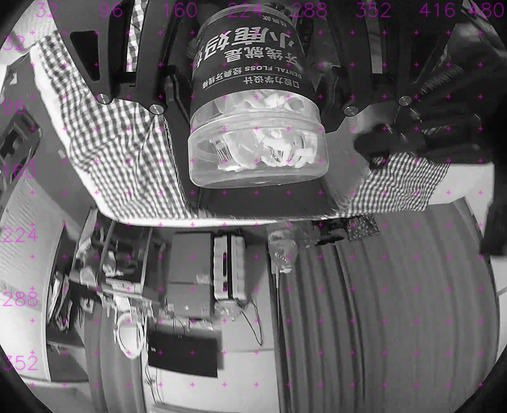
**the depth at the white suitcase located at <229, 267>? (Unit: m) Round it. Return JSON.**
{"value_m": 1.6}

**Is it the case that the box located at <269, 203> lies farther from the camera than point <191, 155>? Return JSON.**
{"value": true}

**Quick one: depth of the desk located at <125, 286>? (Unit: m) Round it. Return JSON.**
{"value_m": 1.4}

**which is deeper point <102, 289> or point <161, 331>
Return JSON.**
{"value": "point <161, 331>"}

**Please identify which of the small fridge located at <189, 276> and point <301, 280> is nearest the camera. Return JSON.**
{"value": "small fridge located at <189, 276>"}

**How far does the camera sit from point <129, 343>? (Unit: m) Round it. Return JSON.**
{"value_m": 1.3}

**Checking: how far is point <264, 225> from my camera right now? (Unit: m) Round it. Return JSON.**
{"value_m": 1.8}

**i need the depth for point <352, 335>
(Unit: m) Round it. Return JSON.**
{"value_m": 1.5}

